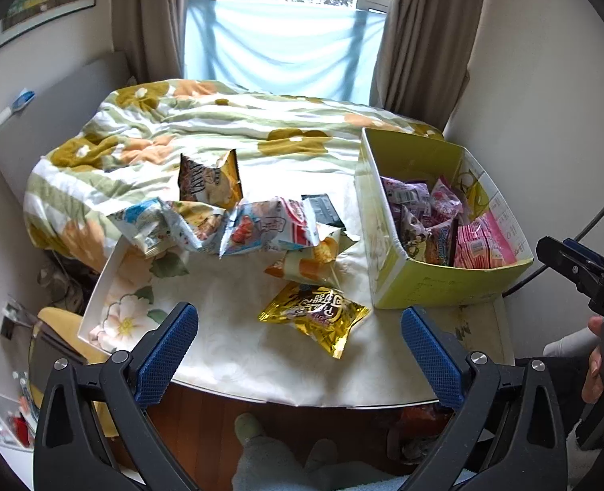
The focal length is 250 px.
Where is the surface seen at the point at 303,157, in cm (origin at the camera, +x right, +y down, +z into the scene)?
(0.5, -31.0, 83.0)

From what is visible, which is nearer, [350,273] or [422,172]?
[350,273]

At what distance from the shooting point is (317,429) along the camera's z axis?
79.6cm

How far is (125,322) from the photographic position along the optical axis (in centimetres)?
28.2

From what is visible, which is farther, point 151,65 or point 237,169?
point 151,65

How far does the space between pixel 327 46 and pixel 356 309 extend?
151.1 cm

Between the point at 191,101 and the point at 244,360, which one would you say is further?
the point at 191,101

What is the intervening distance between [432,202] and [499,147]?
32.67 inches

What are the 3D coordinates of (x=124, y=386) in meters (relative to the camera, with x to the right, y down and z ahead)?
(-0.056, 0.045, 0.053)

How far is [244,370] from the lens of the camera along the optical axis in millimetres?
274

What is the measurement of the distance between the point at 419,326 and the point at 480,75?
4.998 feet

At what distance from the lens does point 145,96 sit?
2.964ft

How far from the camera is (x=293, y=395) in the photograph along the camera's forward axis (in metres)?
0.259

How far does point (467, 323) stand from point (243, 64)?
164.7cm

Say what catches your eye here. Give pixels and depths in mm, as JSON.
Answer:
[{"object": "gold foil bag", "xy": [315, 313], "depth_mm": 275}, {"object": "table", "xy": [261, 352], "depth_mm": 292}, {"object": "flowered quilt", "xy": [221, 123], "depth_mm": 930}, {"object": "yellow-green cardboard box", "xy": [429, 279], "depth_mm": 270}]

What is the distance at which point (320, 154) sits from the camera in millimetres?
856

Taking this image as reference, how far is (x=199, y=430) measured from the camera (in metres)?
0.748

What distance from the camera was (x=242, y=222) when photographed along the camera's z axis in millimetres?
309
